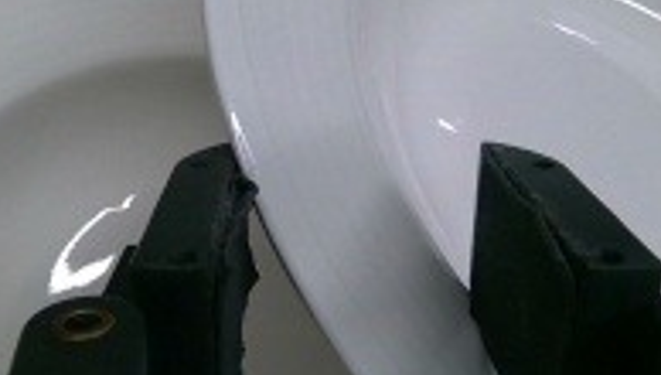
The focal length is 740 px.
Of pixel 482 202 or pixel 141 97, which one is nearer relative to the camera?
pixel 482 202

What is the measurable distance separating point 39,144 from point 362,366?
0.105m

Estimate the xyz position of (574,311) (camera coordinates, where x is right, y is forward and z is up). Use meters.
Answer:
(0.024, 0.074, -0.012)

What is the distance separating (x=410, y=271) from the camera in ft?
0.338

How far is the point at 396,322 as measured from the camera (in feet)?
0.319

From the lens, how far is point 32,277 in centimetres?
16.2

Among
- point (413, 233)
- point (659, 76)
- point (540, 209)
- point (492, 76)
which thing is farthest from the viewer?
point (659, 76)

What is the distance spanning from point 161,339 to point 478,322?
4.5 cm

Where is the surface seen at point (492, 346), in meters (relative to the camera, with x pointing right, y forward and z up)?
(0.021, 0.096, -0.020)

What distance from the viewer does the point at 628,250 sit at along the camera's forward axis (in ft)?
0.248

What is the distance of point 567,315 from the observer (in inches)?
2.95

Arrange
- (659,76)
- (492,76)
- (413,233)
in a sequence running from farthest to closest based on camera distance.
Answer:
(659,76), (492,76), (413,233)

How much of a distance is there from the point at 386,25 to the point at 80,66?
0.070m

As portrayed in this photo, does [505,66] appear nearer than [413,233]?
No

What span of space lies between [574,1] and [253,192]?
133 mm

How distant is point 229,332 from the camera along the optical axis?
0.082m

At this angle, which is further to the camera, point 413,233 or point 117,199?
point 117,199

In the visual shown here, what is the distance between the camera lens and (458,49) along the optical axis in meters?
0.171

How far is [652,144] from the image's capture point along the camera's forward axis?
19.1cm

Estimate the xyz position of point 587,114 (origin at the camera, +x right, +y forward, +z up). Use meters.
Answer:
(0.063, 0.185, 0.018)

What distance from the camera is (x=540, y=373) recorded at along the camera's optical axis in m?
0.081

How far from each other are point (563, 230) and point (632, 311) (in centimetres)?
1.1

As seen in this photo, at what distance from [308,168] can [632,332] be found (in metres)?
0.045
